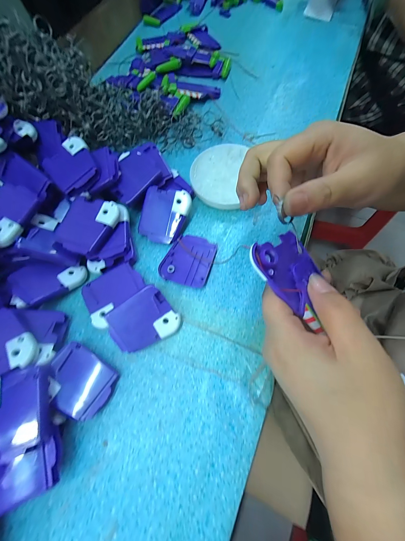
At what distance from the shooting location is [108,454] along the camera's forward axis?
0.19 metres

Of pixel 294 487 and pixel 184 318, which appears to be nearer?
pixel 184 318

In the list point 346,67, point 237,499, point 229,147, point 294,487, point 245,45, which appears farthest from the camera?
point 245,45

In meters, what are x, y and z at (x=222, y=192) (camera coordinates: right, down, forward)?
(0.024, -0.093, 0.264)

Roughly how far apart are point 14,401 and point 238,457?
18.6 centimetres

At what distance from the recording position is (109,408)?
200 mm

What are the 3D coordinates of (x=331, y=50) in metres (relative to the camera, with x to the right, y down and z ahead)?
(0.220, -0.375, 0.376)

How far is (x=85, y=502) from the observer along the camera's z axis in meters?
0.18

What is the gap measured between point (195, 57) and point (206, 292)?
394mm

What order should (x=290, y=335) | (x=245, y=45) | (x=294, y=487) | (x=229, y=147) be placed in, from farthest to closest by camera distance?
(x=245, y=45)
(x=294, y=487)
(x=229, y=147)
(x=290, y=335)

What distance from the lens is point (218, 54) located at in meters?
0.37

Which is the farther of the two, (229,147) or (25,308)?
(229,147)

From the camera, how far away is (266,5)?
1.477 ft

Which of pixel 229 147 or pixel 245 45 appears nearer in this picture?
pixel 229 147

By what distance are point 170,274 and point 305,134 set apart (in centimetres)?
16.7

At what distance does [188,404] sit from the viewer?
198 mm

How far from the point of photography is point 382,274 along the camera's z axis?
34.4 cm

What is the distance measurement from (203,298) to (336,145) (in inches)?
6.59

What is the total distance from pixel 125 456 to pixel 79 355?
0.09 m

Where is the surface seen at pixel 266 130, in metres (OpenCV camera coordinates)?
(0.091, -0.201, 0.316)

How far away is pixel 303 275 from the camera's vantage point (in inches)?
6.49

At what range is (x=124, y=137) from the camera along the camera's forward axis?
29.5cm

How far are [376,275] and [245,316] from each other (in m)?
0.26
